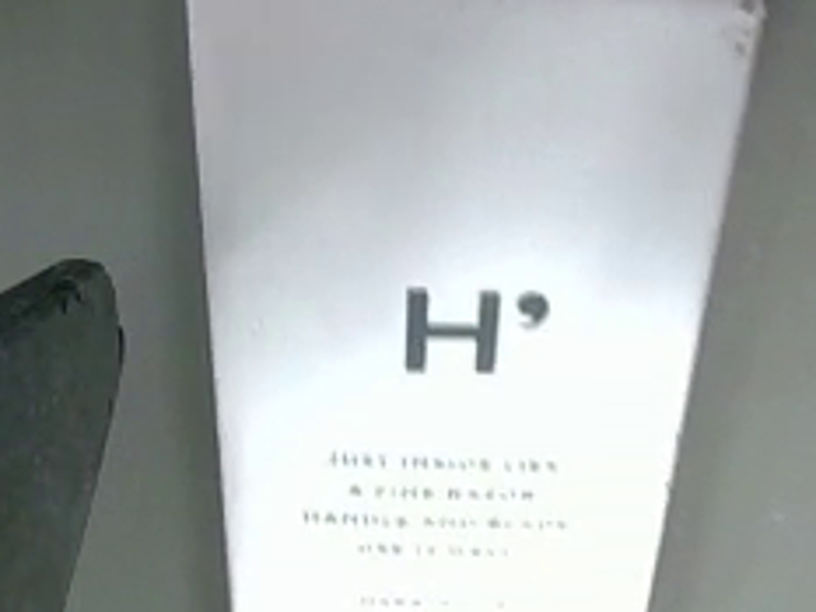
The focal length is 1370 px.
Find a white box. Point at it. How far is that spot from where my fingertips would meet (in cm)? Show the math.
Where the fingertips would meet: at (510, 290), depth ≈ 14.9 cm
White box: at (471, 61), depth ≈ 13.6 cm
Forward = object depth - fingertip depth = 13.6 - 14.9 = -1.3 cm
Right of the fingertips ≈ -0.4 cm
Down from the fingertips ≈ -2.4 cm
Distance = √(forward² + right² + down²) = √((-1.3)² + (-0.4)² + (-2.4)²) = 2.8 cm
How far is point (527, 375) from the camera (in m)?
0.158
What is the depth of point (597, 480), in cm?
16.8
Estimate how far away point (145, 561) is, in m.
0.231
